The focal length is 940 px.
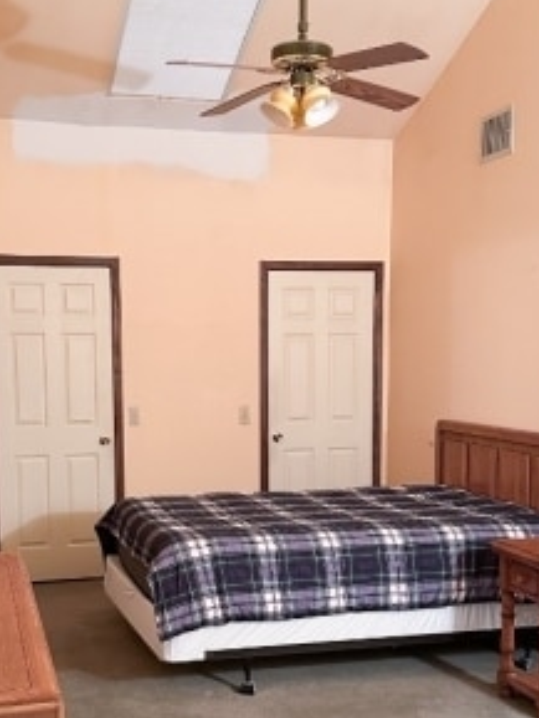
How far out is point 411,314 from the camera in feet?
21.5

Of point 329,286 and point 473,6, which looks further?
point 329,286

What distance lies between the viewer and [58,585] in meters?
6.06

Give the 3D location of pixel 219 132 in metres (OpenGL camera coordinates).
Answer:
(-0.35, 1.51, -6.57)

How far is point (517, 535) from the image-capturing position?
4.44 metres

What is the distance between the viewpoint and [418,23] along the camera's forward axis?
18.8 ft

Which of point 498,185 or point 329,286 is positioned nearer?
point 498,185

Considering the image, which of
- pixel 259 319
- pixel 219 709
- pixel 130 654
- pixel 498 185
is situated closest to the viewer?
pixel 219 709

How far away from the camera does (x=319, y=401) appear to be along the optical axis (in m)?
6.79

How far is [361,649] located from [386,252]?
323 cm

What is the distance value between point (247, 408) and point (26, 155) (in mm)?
2228

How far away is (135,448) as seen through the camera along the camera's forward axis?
251 inches

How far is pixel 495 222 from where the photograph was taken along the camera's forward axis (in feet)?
17.9

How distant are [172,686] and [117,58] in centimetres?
361

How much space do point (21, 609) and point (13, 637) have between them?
0.94 ft

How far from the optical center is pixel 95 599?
18.6 ft

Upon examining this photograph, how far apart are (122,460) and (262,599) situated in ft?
8.36

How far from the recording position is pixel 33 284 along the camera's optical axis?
6.20 meters

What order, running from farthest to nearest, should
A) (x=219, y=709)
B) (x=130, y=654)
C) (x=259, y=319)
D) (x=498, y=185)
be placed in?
(x=259, y=319) > (x=498, y=185) > (x=130, y=654) > (x=219, y=709)

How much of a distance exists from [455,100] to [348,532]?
297cm

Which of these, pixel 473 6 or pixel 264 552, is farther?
pixel 473 6

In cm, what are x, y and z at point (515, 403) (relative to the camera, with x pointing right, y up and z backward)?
(132, -25, -518)

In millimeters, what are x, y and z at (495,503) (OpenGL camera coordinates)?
(1202, -777, -5051)
